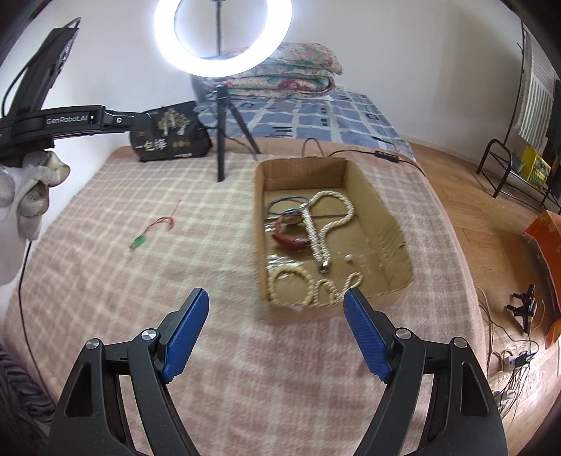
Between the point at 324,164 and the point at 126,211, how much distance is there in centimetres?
40.8

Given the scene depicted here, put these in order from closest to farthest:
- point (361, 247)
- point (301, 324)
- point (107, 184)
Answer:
point (301, 324), point (361, 247), point (107, 184)

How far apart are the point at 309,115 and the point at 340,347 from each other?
0.809 meters

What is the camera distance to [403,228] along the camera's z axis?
1.044 ft

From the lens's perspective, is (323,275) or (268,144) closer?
(323,275)

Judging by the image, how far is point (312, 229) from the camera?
0.945 feet

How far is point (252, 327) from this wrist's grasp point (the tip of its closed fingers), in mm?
126

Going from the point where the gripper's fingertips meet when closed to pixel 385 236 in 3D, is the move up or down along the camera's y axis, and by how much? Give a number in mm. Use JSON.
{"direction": "up", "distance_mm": 33}

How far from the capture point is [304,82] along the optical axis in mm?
896

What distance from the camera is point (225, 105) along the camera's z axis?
374mm

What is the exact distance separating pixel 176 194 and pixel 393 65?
1.615m

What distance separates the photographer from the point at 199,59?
0.955ft

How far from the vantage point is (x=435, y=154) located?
127.3 cm

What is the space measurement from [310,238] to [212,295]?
0.147 metres

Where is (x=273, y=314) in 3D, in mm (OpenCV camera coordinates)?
(-3, 79, 202)

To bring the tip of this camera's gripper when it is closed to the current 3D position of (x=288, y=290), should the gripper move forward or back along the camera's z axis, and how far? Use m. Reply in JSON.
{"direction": "forward", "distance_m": 0.123}

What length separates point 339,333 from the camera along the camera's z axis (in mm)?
220

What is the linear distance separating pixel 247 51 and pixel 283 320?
415 millimetres

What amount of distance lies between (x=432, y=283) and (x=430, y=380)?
0.465ft

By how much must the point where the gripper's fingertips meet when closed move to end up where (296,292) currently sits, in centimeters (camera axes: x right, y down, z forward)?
(2.3, 3.4, 12.0)

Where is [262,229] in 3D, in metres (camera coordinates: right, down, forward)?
(-0.019, -0.005, 0.302)

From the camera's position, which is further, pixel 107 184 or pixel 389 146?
pixel 389 146

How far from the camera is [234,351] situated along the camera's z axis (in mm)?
210

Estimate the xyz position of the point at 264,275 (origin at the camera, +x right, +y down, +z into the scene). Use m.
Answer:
(-0.013, 0.046, 0.234)

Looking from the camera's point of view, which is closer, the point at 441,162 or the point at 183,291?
the point at 183,291

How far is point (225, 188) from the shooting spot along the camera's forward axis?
0.399m

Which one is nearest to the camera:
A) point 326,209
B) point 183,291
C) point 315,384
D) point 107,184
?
point 315,384
